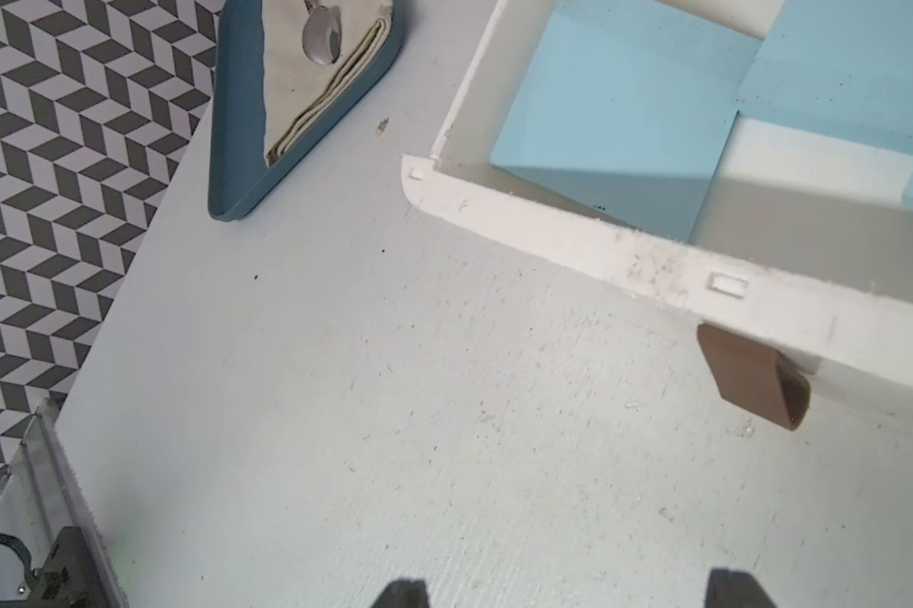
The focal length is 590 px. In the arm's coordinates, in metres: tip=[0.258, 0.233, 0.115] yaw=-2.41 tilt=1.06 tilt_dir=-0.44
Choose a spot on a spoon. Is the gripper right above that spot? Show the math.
Spoon: at (321, 35)
Going straight down, the gripper lands at: (735, 591)
Offset right in the picture ≈ -0.249 m
Offset up in the picture ≈ 0.332 m
Picture right, in the arm's axes = (cos(yaw), sin(yaw)) = (cos(-2.41), sin(-2.41)) = (-0.744, -0.668)
Picture up, in the arm's axes = (-sin(yaw), cos(yaw)) = (0.668, -0.744)
Move = offset right * picture right + offset up * picture up = -0.249 * (-0.744, -0.668) + 0.332 * (0.668, -0.744) = (0.407, -0.081) m
Target = tip + move = (0.258, 0.233) + (0.407, -0.081) = (0.665, 0.152) m
Distance to move = sqrt(0.407^2 + (-0.081)^2) = 0.415 m
Lined up (within 0.02 m)? 0.415 >= 0.02, so no
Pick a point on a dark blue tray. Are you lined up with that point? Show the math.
Dark blue tray: at (244, 179)
Going straight down, the gripper lands at: (735, 591)
Offset right in the picture ≈ -0.337 m
Offset up in the picture ≈ 0.254 m
Picture right, in the arm's axes = (cos(yaw), sin(yaw)) = (cos(-2.41), sin(-2.41)) = (-0.744, -0.668)
Picture up, in the arm's axes = (-sin(yaw), cos(yaw)) = (0.668, -0.744)
Move = offset right * picture right + offset up * picture up = -0.337 * (-0.744, -0.668) + 0.254 * (0.668, -0.744) = (0.420, 0.036) m
Target = tip + move = (0.258, 0.233) + (0.420, 0.036) = (0.678, 0.269) m
Distance to move = sqrt(0.420^2 + 0.036^2) = 0.422 m
Lined up (within 0.02 m)? 0.422 >= 0.02, so no
